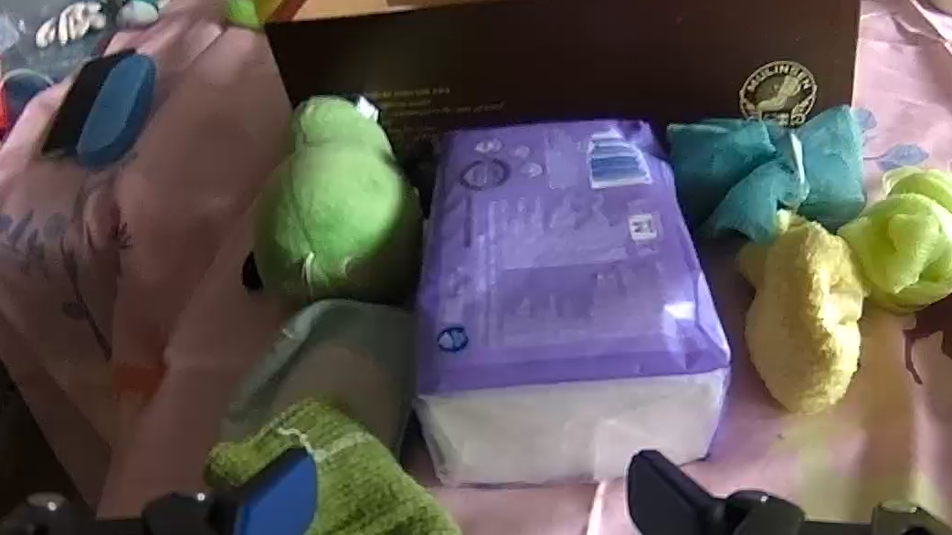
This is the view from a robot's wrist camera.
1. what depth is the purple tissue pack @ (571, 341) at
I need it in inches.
Roughly 8.2in
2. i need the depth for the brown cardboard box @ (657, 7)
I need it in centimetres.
Roughly 29.2cm
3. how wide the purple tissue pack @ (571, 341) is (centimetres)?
Roughly 10.0cm
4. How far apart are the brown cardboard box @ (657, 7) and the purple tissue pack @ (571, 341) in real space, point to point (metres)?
Roughly 0.179m
